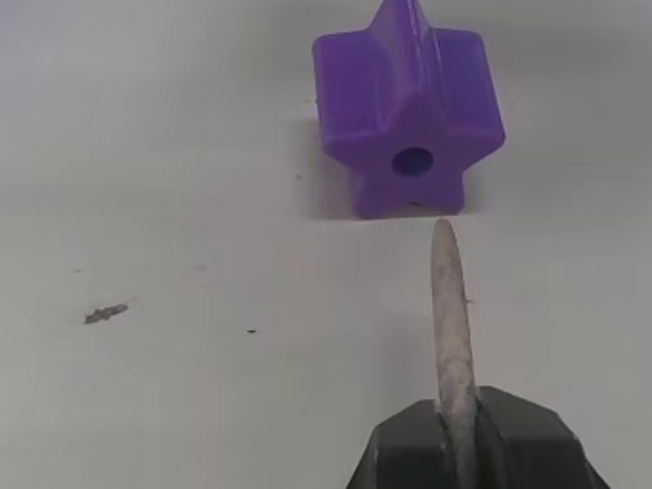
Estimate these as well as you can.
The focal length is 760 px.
<question>What's the actual width across the purple star-shaped block? Answer in cm. Format: JSON</question>
<answer>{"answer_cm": 3.2}</answer>
<question>Find the depth of the purple star-shaped block. Answer in cm. Format: JSON</question>
<answer>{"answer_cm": 12.2}</answer>
